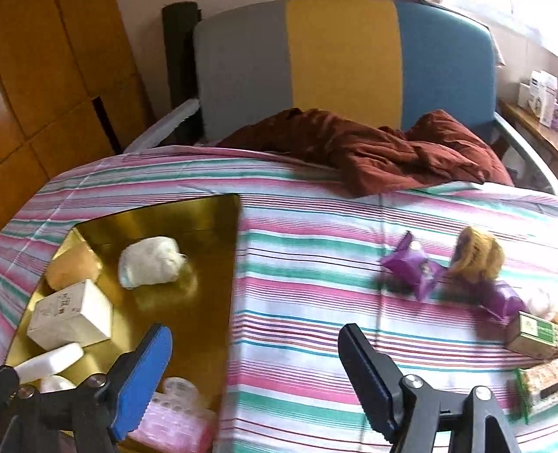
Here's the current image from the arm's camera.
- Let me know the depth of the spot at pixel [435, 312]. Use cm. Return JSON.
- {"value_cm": 22.7}
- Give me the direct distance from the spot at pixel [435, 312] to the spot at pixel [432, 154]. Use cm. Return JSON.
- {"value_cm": 25.4}
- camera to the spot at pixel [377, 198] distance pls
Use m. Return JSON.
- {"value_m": 0.359}
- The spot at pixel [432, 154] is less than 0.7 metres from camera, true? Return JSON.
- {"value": true}
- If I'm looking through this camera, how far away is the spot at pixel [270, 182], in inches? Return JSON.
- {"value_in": 16.0}
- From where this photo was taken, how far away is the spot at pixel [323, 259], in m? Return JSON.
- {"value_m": 0.287}
